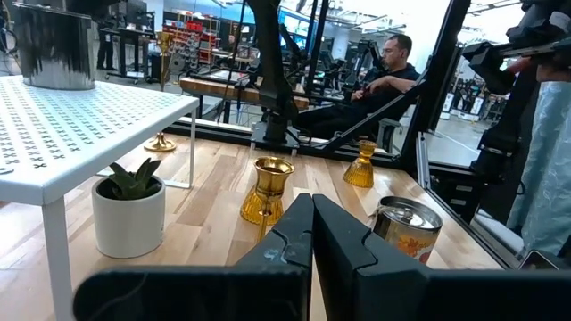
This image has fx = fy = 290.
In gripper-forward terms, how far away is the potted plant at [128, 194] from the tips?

0.196m

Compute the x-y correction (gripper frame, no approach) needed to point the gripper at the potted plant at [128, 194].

left 0.192m, then down 0.089m

